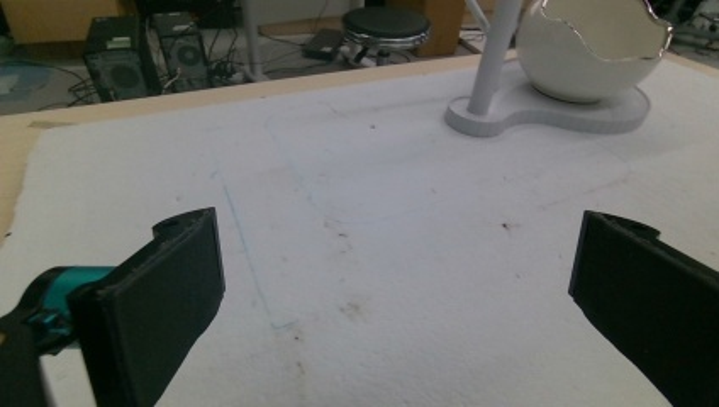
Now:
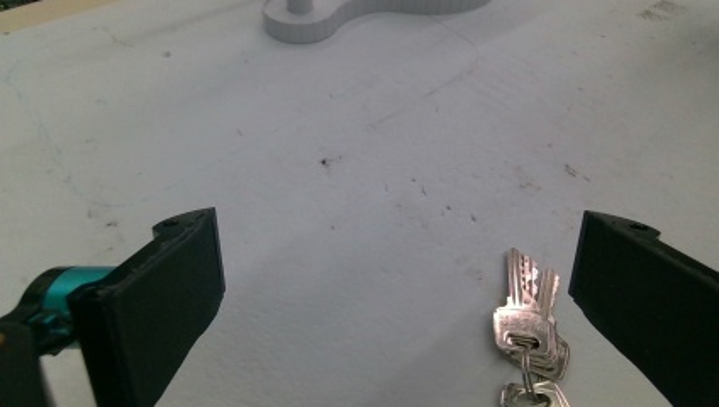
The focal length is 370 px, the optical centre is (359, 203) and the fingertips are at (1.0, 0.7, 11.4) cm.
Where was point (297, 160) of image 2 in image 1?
[482, 220]
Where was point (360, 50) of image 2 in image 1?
[525, 148]
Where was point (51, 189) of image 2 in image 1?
[298, 202]
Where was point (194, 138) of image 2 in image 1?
[399, 188]
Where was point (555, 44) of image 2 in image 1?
[705, 172]
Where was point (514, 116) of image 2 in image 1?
[672, 222]
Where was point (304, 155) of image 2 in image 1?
[487, 217]
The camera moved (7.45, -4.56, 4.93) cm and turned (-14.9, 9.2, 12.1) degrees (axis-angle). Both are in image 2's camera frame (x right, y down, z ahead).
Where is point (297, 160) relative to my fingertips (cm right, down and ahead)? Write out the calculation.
Same point in image 1: (482, 220)
Lens distortion: small
With the camera's turn undone = (482, 220) rotated by (14.9, -9.2, -12.1) degrees = (412, 104)
Parallax in x = 412 - 297 = 115 px
Pixels from centre = 412 - 359 = 53 px
Depth = (focal length * move right - pixels from centre * move ahead) / parallax = (370 * 7.45 - 53 * 4.93) / 115 = (2756.5 - 261.29) / 115 = 2495.21 / 115 = 21.7 cm
Right of the camera = (x - centre x) * depth / focal length = (297 - 359) * 21.7 / 370 = -3.6 cm
Down from the camera = (y - centre y) * depth / focal length = (160 - 203) * 21.7 / 370 = -2.5 cm
Offset = (right, down, depth) - fingertips = (-3.6, -2.5, 21.7) - (1.0, 0.7, 11.4) = (-4.6, -3.2, 10.3) cm
Would closing now pinch that exact spot? no
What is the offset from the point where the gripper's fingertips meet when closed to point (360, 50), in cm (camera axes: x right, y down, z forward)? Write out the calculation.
Same point in image 1: (525, 148)
Lens distortion: small
With the camera's turn undone = (525, 148) rotated by (14.9, -9.2, -12.1) degrees = (443, 20)
Parallax in x = 443 - 360 = 83 px
Pixels from centre = 443 - 359 = 84 px
Depth = (focal length * move right - pixels from centre * move ahead) / parallax = (370 * 7.45 - 84 * 4.93) / 83 = (2756.5 - 414.12) / 83 = 2342.38 / 83 = 28.2 cm
Right of the camera = (x - centre x) * depth / focal length = (360 - 359) * 28.2 / 370 = 0.1 cm
Down from the camera = (y - centre y) * depth / focal length = (50 - 203) * 28.2 / 370 = -11.7 cm
Offset = (right, down, depth) - fingertips = (0.1, -11.7, 28.2) - (1.0, 0.7, 11.4) = (-0.9, -12.4, 16.8) cm
Would closing now pinch that exact spot? no
